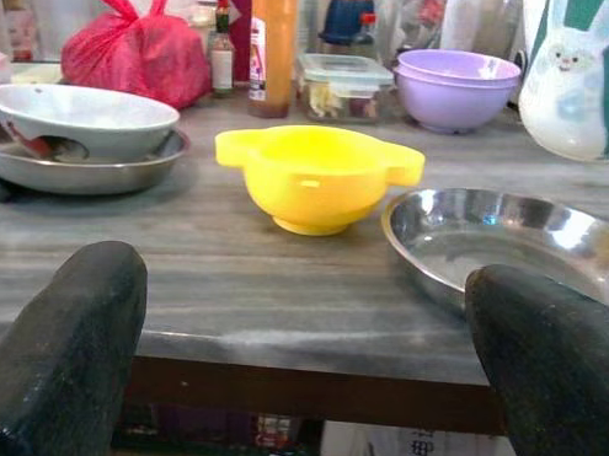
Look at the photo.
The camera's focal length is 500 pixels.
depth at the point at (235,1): 29.5in.
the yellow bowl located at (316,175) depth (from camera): 12.5in.
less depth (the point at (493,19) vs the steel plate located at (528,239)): The steel plate located at (528,239).
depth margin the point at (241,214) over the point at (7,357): 12.8in.
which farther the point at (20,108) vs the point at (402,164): The point at (20,108).
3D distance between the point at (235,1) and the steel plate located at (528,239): 22.9in.
